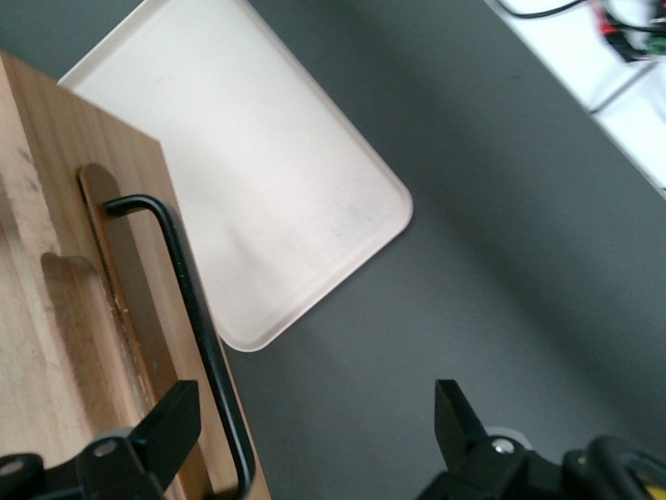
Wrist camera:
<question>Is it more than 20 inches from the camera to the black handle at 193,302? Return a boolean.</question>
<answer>false</answer>
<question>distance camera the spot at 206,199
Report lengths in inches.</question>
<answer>Looks like 18.3 inches.</answer>
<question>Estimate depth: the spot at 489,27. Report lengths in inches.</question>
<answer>It's about 17.5 inches away.</answer>
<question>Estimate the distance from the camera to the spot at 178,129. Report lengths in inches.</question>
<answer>Somewhere near 18.1 inches.</answer>
